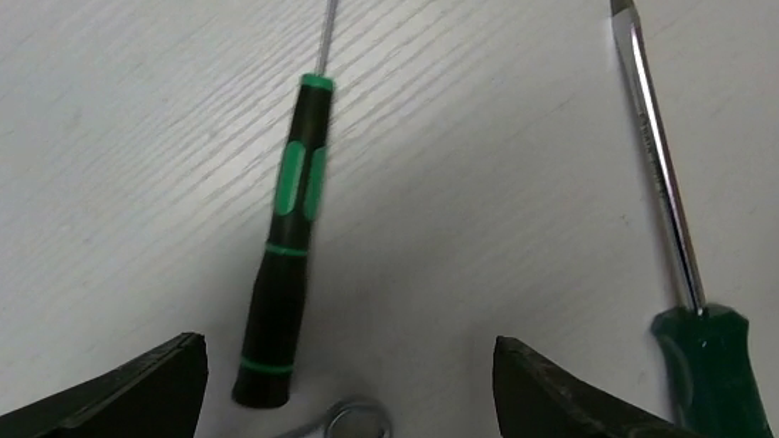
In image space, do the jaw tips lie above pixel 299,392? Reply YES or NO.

YES

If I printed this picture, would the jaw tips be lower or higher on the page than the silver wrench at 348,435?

higher

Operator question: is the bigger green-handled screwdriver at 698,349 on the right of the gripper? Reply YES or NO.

YES

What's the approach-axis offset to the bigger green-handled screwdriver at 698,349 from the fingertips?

0.9 cm

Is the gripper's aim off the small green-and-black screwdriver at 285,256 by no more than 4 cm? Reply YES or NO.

YES

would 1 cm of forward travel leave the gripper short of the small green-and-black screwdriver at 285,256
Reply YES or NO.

YES

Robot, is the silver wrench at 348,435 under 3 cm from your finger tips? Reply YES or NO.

NO

